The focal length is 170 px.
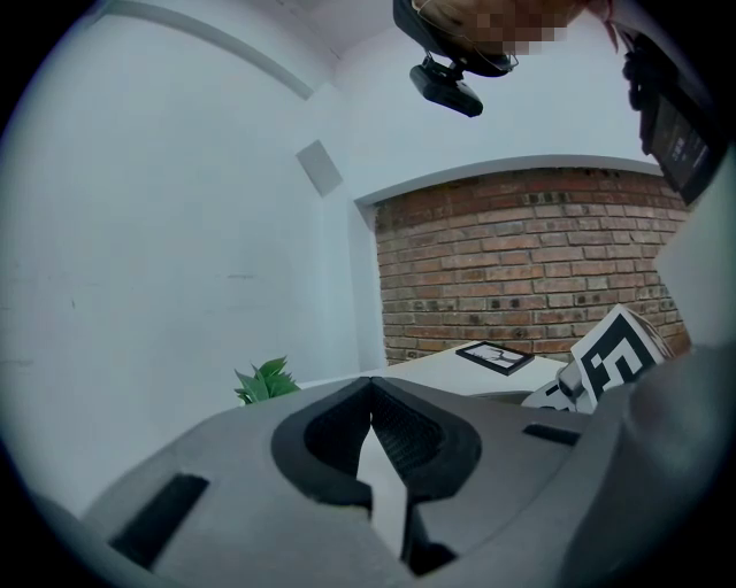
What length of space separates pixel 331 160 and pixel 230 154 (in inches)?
15.90

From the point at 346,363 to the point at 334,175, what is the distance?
0.847 meters

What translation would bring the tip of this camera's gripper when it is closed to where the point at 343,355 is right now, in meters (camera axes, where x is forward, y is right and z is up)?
(0.626, -0.117, -0.224)

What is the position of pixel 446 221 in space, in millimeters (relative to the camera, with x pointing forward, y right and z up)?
(686, 342, 314)

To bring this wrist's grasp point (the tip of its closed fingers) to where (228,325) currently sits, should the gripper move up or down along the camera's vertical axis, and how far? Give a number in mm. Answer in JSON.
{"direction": "down", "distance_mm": 43}

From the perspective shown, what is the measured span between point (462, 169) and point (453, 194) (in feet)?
0.461

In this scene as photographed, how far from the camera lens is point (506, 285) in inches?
22.72

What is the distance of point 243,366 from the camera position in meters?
0.443

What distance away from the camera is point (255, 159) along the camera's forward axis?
1.601 feet

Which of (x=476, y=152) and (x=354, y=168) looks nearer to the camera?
(x=476, y=152)

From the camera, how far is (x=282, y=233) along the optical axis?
60.0cm

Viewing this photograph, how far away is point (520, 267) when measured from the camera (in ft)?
1.790

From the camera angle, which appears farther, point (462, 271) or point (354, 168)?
point (354, 168)

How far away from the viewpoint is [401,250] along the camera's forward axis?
2.619 feet

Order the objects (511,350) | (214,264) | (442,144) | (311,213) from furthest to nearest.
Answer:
(311,213) → (442,144) → (511,350) → (214,264)

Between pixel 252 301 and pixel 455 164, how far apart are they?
33.74 inches

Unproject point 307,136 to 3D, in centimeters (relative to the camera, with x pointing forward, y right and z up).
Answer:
(60.6, -27.5, 71.8)

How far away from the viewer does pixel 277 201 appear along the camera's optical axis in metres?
0.583

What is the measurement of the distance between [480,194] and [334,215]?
64.6cm

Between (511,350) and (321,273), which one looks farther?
(321,273)

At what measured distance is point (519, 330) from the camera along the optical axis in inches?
21.72

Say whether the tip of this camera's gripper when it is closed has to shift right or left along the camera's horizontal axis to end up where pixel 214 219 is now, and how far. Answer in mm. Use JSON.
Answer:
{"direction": "left", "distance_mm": 465}

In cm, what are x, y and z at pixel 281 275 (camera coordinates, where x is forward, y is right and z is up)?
(59.2, -31.6, 6.5)

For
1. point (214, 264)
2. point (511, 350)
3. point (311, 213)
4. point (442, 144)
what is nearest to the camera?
point (214, 264)

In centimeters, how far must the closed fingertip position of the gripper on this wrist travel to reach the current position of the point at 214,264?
55.1

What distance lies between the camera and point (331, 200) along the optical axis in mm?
746

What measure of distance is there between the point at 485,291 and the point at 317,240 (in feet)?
2.455
